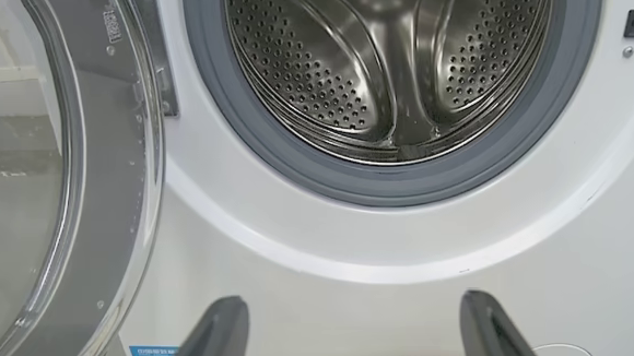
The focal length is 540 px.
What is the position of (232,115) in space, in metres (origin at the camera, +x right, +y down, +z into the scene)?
(-0.070, -0.052, 0.465)

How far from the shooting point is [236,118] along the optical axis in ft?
1.533

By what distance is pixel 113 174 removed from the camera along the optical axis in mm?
337

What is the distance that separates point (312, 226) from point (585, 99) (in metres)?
0.267

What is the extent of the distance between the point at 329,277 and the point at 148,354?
8.72 inches

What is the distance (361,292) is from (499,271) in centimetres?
13.5

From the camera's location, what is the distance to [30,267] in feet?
1.085

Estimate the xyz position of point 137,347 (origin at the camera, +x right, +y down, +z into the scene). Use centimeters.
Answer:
(-18.8, 18.0, 57.6)

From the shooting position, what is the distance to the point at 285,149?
0.479 metres

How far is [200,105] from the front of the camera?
1.527ft

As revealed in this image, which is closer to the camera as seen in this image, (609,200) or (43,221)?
(43,221)

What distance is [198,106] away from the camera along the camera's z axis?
0.465 meters

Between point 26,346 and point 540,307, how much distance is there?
1.453ft

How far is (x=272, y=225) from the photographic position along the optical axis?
20.20 inches

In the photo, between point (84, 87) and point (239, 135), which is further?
point (239, 135)

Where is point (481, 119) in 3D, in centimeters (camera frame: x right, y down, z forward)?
(15.1, -5.3, 48.7)

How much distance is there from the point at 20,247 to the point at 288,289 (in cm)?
25.6

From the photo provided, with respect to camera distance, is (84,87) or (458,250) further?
(458,250)

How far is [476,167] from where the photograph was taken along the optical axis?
1.556ft

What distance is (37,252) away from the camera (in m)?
0.335

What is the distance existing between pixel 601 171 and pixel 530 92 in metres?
0.098
